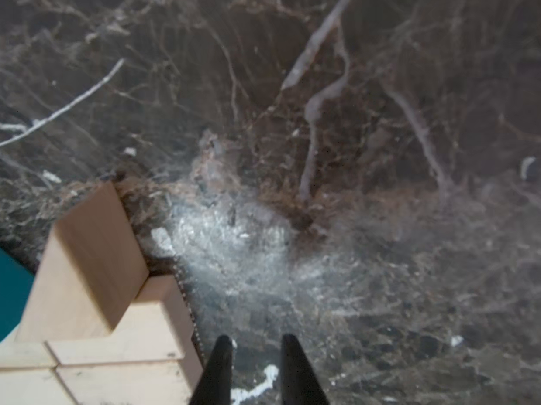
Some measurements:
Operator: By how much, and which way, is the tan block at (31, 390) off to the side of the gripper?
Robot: left 0.111 metres
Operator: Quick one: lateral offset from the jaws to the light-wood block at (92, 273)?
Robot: left 0.051 metres
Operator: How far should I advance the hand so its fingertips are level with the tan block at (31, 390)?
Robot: 0.024 metres
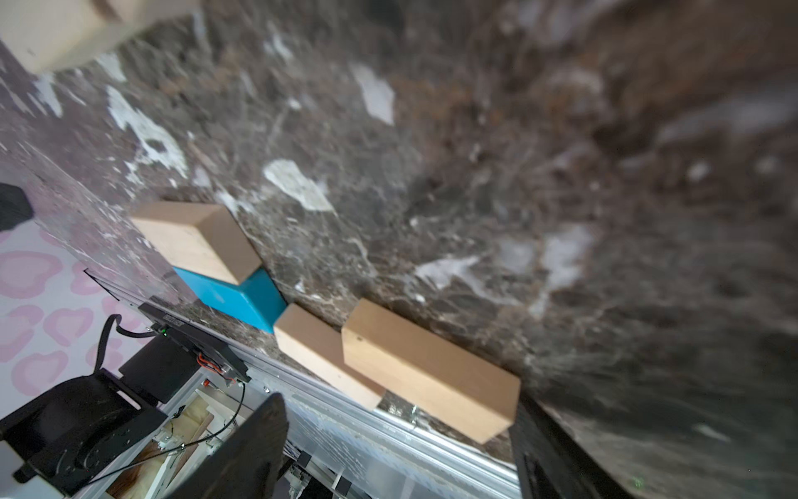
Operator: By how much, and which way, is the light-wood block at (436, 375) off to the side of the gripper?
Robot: right 0.012 metres
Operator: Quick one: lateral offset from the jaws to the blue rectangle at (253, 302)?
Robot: left 0.065 metres
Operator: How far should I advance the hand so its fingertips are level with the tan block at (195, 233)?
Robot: 0.031 metres
